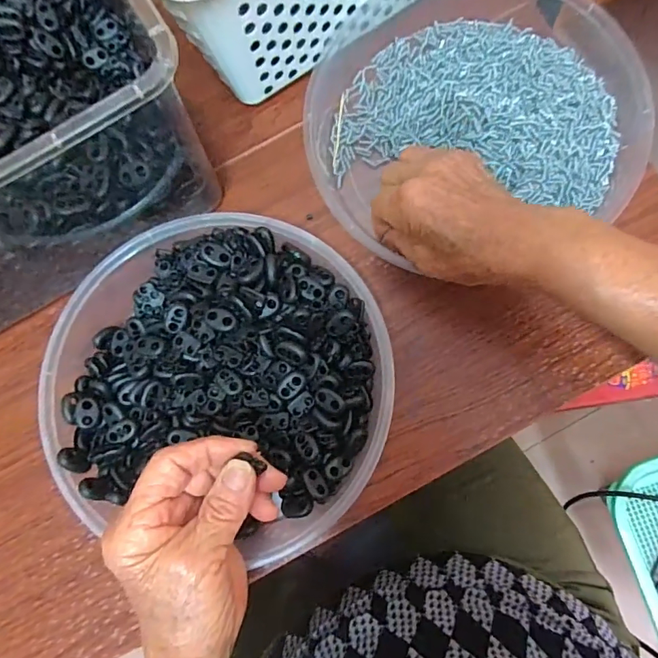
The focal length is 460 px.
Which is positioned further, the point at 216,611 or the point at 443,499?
the point at 443,499

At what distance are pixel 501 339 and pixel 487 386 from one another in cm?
3.5

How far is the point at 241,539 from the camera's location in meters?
0.303

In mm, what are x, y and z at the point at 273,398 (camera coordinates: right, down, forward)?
(-35, 46, 303)

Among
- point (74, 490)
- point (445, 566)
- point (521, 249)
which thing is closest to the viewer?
point (521, 249)

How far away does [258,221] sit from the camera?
1.065 feet

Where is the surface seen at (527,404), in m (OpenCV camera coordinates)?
(0.139, 0.053, 0.311)

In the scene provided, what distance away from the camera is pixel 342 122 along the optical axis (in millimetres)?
367

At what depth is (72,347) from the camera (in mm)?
353

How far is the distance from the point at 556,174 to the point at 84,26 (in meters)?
0.379

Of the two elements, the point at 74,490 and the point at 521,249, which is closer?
the point at 521,249

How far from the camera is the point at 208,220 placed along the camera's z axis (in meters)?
0.328

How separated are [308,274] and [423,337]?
3.67 inches

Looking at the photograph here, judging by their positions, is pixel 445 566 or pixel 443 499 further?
pixel 443 499

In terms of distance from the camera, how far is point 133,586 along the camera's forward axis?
0.710 ft

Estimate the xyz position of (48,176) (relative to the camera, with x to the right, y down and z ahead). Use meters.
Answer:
(-0.166, -0.089, 0.295)

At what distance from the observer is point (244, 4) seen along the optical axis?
0.296 meters

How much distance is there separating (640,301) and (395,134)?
218mm

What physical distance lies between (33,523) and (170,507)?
17.5 cm

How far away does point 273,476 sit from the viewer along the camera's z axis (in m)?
0.258

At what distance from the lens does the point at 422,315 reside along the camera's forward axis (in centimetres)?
33.3

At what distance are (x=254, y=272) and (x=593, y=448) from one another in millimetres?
776

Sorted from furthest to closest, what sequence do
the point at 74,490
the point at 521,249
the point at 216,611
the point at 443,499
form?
1. the point at 443,499
2. the point at 74,490
3. the point at 521,249
4. the point at 216,611
